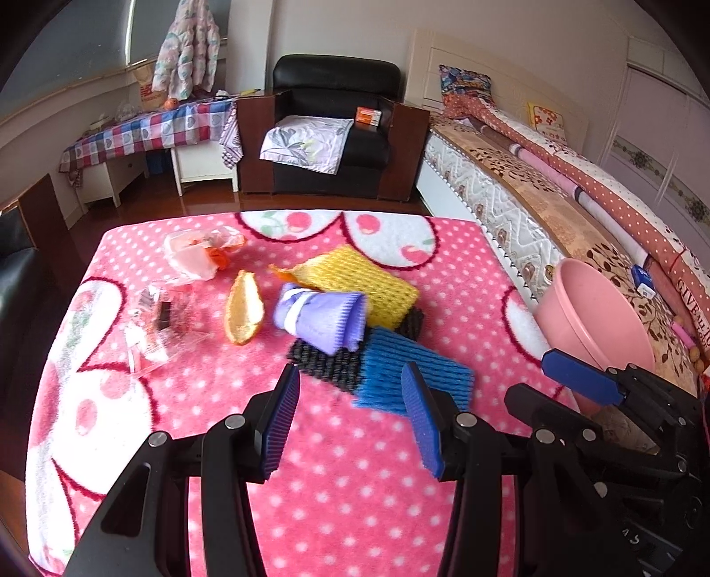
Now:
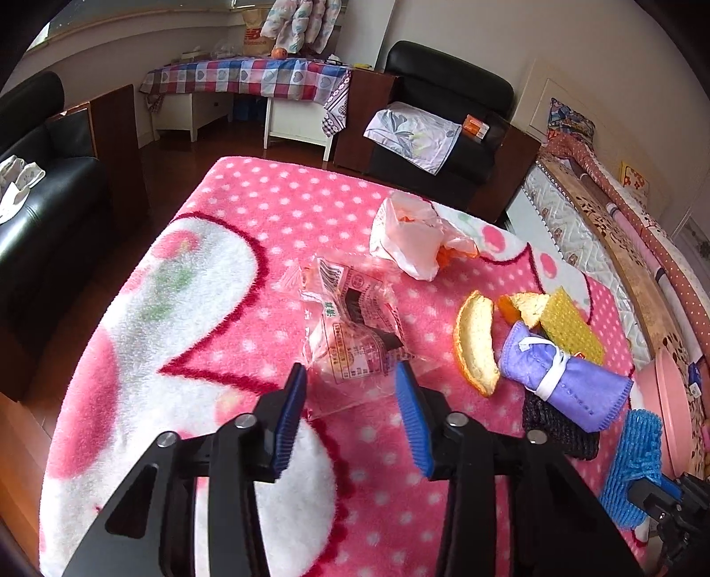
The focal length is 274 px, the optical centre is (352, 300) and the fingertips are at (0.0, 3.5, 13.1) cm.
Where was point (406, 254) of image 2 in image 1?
[189, 268]
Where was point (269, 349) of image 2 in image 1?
[123, 345]
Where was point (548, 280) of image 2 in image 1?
[366, 237]
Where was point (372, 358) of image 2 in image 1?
[165, 338]
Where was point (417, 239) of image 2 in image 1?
[189, 254]
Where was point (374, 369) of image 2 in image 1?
[169, 341]
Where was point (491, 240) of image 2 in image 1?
[294, 224]
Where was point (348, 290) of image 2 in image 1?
[162, 303]
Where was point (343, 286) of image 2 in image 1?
[158, 301]
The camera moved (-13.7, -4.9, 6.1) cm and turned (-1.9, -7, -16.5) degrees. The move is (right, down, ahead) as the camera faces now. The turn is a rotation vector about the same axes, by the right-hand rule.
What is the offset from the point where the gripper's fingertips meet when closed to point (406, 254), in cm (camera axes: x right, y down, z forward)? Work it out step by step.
In image 1: (189, 268)
Lens distortion: too large to triangulate
Depth by eye: about 15.9 cm
Right of the camera = (x - centre x) * depth / focal length = (406 - 352) * 15.9 / 274 = 3.1 cm
Down from the camera = (y - centre y) * depth / focal length = (254 - 300) * 15.9 / 274 = -2.7 cm
From the fingertips = (right, down, depth) - fingertips = (3.1, -2.7, 15.9) - (0.0, 3.5, 13.1) = (3.1, -6.2, 2.8) cm
Would the fingertips close on that exact spot? no
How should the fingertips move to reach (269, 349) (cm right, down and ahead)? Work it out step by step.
In image 1: (123, 345)
Lens distortion: too large to triangulate
Depth by eye: about 13.8 cm
Right of the camera: about -4.4 cm
Down from the camera: about 2.6 cm
From the fingertips = (right, down, depth) - fingertips = (-4.4, 2.6, 13.8) - (0.0, 3.5, 13.1) = (-4.4, -0.9, 0.7) cm
Would the fingertips close on that exact spot? maybe
